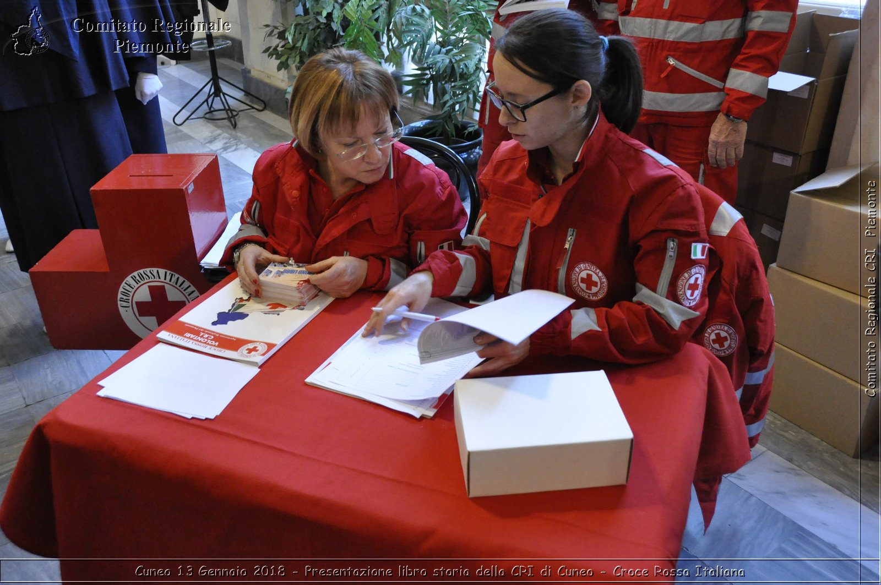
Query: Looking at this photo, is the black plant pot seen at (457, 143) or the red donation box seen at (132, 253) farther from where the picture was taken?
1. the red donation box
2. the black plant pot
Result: 2
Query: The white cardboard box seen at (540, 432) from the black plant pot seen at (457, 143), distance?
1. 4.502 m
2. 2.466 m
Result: 2
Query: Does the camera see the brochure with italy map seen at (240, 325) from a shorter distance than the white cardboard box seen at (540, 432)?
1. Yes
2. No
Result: 2
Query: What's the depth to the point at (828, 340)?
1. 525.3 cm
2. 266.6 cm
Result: 2
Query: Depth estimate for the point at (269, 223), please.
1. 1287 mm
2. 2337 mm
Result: 2
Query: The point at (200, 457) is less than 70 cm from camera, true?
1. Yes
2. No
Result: 2
